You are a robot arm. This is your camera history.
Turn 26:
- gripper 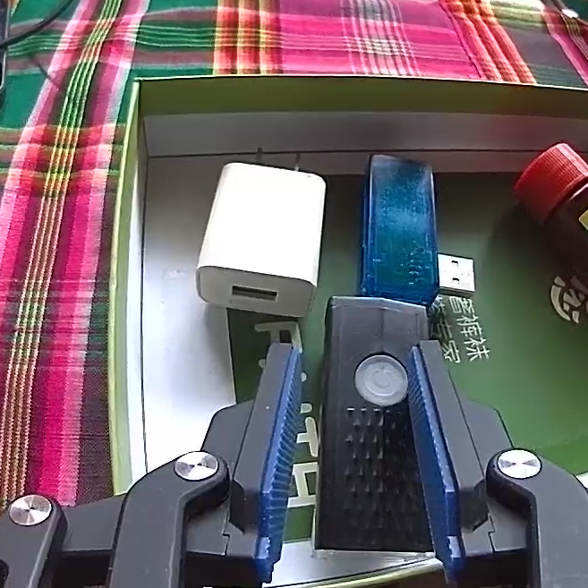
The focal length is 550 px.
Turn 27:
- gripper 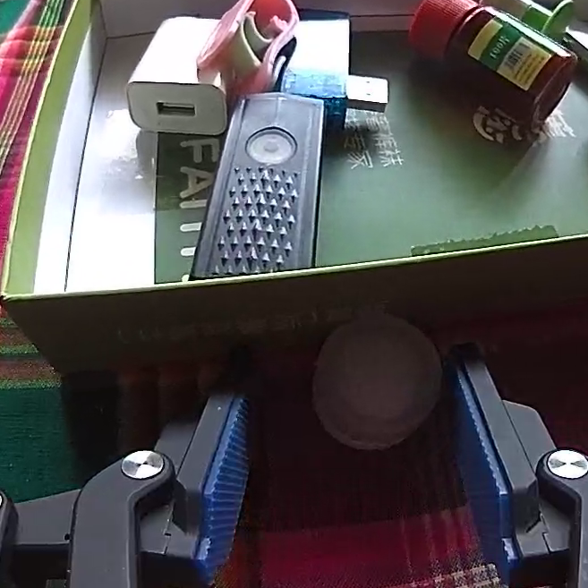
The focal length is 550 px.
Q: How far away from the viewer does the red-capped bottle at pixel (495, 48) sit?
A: 0.173 meters
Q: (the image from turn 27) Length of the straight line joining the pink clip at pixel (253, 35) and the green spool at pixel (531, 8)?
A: 0.108 meters
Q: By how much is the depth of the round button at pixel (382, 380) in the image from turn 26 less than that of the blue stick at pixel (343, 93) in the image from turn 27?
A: 0.041 meters
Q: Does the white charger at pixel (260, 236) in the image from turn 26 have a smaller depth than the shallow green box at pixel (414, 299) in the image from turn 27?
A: no
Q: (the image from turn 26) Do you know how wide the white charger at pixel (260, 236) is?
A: 0.032 meters
